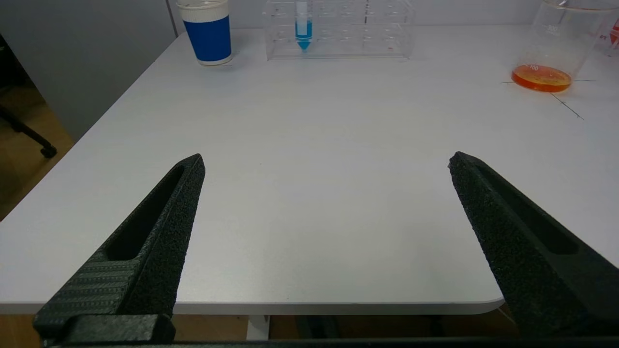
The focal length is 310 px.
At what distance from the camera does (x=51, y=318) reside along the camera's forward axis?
0.201ft

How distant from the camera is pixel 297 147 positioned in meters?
0.338

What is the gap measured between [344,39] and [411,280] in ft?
1.472

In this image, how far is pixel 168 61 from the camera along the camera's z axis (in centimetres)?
52.8

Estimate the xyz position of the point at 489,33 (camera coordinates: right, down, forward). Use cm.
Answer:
(34.8, -26.4, 58.9)

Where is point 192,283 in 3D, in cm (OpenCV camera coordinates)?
(-8.2, 8.0, 22.3)

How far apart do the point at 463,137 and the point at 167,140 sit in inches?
13.06

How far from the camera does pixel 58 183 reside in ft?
1.003

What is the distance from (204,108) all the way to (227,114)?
35 mm

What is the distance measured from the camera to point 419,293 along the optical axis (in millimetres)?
210

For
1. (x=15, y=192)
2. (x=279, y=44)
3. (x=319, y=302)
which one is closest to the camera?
(x=319, y=302)

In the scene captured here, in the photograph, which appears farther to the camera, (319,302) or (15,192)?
(15,192)

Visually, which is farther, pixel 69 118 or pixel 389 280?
pixel 69 118

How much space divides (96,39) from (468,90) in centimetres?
84.6

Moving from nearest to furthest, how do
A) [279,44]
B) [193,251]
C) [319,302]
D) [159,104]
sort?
[319,302]
[193,251]
[159,104]
[279,44]

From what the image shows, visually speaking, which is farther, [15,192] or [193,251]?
[15,192]

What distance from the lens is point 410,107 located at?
15.49 inches

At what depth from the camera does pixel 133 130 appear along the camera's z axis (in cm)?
37.2

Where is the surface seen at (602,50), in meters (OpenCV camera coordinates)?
(0.467, -0.190, 0.489)

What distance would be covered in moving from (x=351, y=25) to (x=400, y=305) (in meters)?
0.486

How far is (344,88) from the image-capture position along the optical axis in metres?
0.438

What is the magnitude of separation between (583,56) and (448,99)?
165mm

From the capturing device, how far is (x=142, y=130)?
0.373 m
